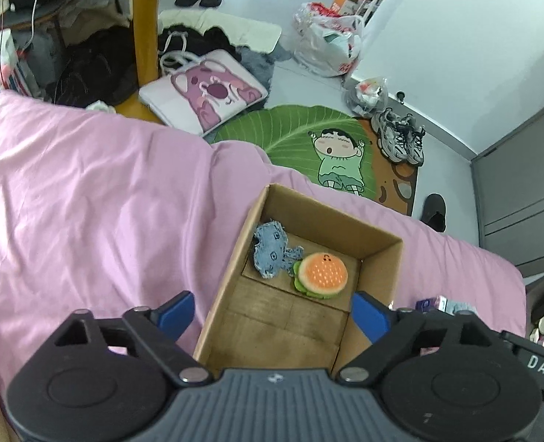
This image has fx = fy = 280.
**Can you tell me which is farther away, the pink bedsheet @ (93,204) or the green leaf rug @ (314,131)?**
green leaf rug

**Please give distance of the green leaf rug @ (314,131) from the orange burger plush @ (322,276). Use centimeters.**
83.0

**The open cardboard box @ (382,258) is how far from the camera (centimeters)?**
28.4

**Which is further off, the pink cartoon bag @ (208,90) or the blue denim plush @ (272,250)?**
pink cartoon bag

